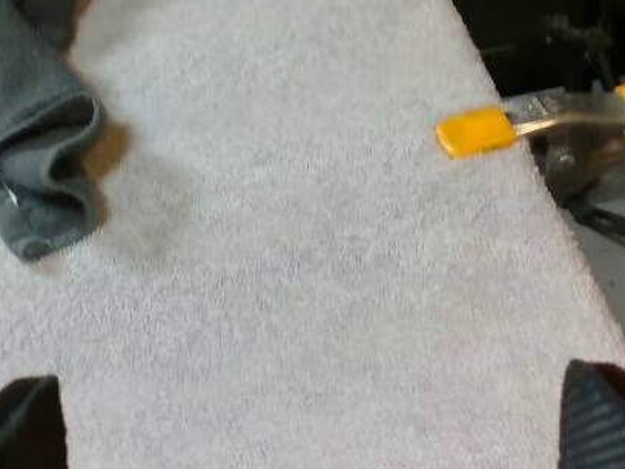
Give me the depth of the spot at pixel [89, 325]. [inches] 16.6
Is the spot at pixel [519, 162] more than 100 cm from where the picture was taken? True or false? False.
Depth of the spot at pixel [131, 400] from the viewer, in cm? 39.1
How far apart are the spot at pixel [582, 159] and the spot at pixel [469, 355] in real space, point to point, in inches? 6.4
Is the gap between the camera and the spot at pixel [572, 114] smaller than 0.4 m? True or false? False.
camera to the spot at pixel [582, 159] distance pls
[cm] 50.0
